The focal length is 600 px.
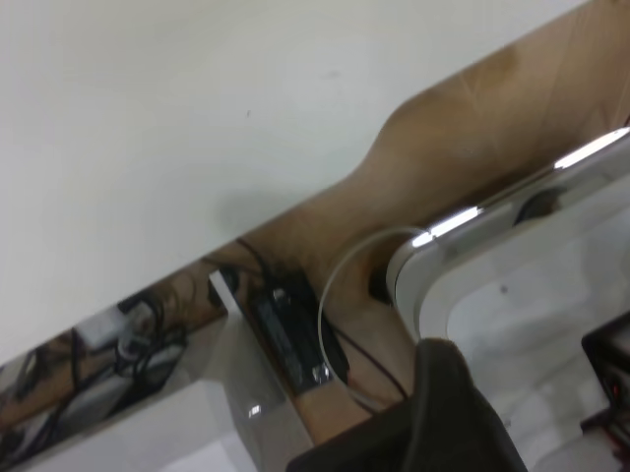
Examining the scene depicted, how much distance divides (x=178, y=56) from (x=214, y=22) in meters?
0.03

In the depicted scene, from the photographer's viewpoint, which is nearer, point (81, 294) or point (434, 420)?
point (434, 420)

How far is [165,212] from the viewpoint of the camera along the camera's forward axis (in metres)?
0.41

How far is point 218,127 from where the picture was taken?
0.40 meters

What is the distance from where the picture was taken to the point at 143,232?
409 millimetres

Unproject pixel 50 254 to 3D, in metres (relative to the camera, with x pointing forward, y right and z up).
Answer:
(0.408, -0.181, -0.007)

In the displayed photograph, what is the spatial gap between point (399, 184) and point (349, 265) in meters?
0.18

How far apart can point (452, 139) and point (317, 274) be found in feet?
1.22

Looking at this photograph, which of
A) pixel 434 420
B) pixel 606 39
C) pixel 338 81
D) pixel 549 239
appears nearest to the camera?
pixel 434 420

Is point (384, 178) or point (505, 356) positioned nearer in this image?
point (505, 356)

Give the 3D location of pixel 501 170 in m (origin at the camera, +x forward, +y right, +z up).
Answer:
(1.193, 0.354, 0.144)

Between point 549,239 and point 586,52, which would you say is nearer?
point 549,239

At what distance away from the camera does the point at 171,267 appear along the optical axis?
16.31 inches

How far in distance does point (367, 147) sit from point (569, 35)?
91.5cm

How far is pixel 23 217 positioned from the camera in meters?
0.40

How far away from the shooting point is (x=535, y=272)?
1.976ft

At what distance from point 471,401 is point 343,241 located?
1082 millimetres

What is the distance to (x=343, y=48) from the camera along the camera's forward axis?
39.6 centimetres

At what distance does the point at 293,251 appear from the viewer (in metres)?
1.17

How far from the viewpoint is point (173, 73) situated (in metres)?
0.39

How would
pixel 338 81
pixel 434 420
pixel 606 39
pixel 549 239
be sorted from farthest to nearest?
pixel 606 39, pixel 549 239, pixel 338 81, pixel 434 420

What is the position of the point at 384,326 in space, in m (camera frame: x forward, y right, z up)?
(1.220, 0.127, -0.170)
